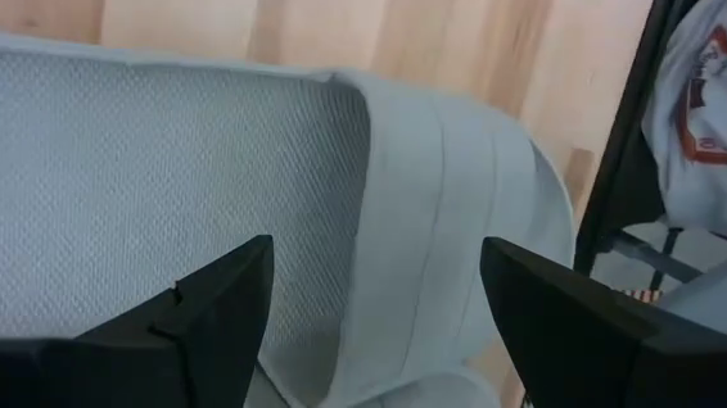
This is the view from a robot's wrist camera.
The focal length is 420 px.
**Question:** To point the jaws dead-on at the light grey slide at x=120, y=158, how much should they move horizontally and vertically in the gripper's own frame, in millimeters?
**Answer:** Left 68 mm, up 24 mm

